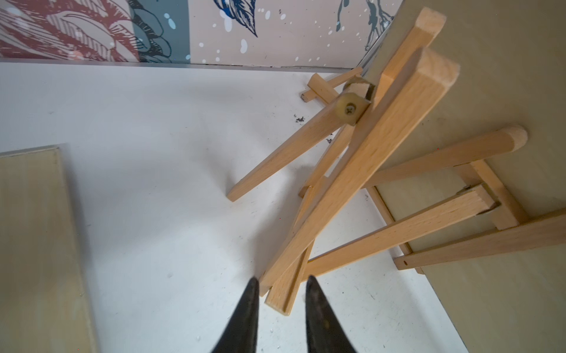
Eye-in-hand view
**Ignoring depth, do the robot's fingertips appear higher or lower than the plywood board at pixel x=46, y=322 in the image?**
higher

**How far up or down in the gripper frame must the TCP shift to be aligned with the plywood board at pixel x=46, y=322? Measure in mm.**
down 93

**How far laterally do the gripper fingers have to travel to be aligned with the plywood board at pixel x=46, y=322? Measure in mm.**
left 198

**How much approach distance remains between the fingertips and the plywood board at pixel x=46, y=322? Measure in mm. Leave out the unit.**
33

